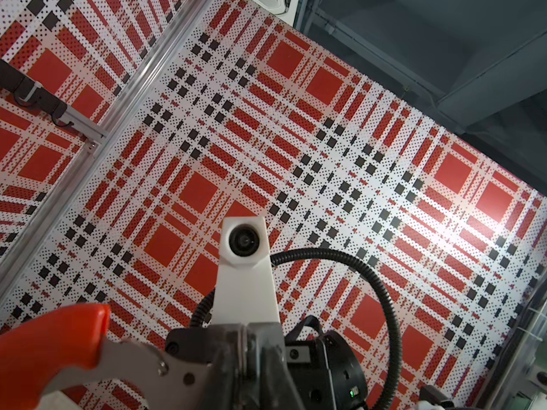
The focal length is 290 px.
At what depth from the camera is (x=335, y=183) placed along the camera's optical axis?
2.311 ft

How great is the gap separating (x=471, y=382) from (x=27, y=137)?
102.9 centimetres

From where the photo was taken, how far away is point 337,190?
704 mm

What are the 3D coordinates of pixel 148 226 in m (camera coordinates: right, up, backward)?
(-0.295, -0.046, -0.660)

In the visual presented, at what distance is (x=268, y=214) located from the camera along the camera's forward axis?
0.69m

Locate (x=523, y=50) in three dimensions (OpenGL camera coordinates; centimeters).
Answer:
(157.8, 92.5, -200.1)

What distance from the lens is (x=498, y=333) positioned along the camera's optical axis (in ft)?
2.35

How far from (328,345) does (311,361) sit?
7.4cm

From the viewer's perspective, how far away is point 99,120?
2.050 ft

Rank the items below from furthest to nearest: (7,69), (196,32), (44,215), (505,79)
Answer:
(505,79), (196,32), (44,215), (7,69)

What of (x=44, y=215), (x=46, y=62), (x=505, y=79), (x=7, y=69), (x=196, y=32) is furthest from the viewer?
(x=505, y=79)

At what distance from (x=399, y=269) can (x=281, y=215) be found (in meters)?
0.29

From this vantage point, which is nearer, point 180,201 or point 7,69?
point 7,69

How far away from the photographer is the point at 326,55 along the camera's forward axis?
72.4 cm

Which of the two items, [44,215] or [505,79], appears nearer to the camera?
[44,215]

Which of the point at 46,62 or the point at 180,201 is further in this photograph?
the point at 180,201

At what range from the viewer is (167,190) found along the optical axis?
2.196ft

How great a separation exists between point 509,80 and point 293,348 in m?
2.79

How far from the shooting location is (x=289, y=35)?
2.362ft

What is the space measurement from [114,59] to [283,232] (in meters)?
0.50

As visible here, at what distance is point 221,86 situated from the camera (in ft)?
2.29

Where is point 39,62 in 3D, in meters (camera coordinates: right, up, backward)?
(-0.368, 0.209, -0.421)

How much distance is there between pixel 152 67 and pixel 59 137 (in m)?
0.26
